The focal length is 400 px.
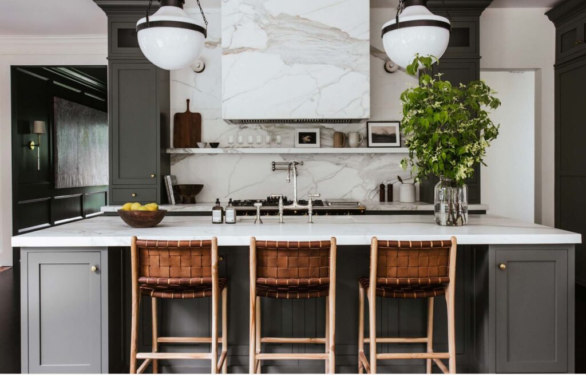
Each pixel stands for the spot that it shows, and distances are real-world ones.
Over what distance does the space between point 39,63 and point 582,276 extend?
6.91 metres

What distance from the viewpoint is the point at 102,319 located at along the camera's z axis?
2123 mm

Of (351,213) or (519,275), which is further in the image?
(351,213)

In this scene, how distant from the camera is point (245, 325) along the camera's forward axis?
2.42 meters

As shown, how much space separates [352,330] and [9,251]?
5019 mm

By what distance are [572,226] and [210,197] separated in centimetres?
401

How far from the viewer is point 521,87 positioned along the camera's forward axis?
20.0 feet

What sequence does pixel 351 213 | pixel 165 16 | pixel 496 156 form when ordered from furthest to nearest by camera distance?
pixel 496 156, pixel 351 213, pixel 165 16

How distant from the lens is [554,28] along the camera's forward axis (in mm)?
4645

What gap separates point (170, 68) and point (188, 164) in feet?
8.16

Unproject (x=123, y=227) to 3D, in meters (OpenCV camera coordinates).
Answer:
(-1.01, 0.24, 2.41)

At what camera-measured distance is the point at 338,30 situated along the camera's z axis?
409 centimetres

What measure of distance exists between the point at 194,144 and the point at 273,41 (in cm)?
145

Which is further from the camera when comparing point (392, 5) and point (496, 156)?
point (496, 156)

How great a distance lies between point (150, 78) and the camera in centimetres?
422

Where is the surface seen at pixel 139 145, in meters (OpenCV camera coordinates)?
(-1.60, -0.44, 4.23)

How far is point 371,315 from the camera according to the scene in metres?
1.97

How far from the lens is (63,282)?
2121mm

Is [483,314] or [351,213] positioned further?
[351,213]

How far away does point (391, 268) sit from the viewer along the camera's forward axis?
1953 mm

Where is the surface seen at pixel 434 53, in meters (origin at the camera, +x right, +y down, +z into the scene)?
(0.78, -0.74, 2.23)

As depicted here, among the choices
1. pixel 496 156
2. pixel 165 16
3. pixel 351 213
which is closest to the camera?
pixel 165 16

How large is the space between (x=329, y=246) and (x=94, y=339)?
1336 mm
